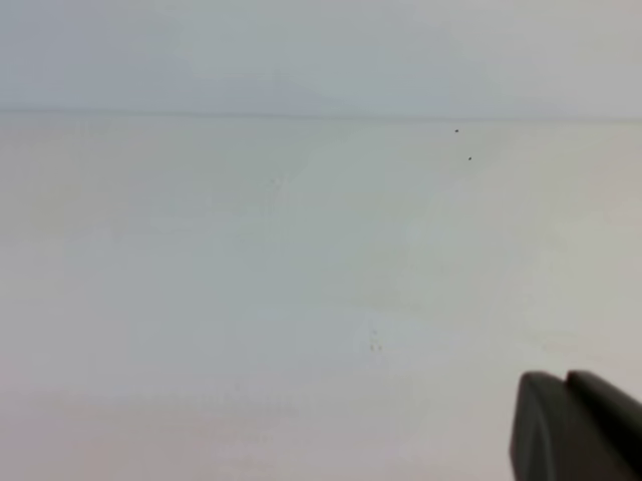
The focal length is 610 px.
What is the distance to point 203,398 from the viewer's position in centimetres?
28.6

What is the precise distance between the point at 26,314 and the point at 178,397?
0.315 feet

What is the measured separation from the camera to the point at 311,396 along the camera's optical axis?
293mm

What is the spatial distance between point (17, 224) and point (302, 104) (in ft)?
0.819

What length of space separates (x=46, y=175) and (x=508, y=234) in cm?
31.5

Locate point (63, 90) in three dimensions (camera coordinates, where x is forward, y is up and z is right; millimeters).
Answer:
(499, 136, -200)

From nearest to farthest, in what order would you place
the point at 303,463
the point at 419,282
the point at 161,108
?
the point at 303,463 < the point at 419,282 < the point at 161,108

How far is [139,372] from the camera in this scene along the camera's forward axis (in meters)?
0.294

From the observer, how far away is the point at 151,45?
48.4 centimetres

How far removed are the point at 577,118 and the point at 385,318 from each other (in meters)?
0.311

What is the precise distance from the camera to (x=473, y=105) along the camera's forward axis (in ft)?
1.700

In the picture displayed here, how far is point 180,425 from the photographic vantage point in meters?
0.274

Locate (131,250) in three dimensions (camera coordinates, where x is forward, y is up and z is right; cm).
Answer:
(36.6, 0.5, -10.7)

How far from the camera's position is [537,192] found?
46.1 centimetres

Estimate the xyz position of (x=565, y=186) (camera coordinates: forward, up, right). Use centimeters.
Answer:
(46.9, 5.5, 19.5)

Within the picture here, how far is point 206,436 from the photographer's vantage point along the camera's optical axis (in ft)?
0.889

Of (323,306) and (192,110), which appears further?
(192,110)

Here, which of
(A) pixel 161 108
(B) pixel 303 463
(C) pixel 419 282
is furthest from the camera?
(A) pixel 161 108

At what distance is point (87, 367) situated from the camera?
29.3 cm

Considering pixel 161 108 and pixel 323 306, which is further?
pixel 161 108

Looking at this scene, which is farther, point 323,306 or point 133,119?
point 133,119

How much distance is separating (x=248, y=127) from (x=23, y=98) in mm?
180

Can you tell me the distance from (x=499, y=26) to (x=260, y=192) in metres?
0.227
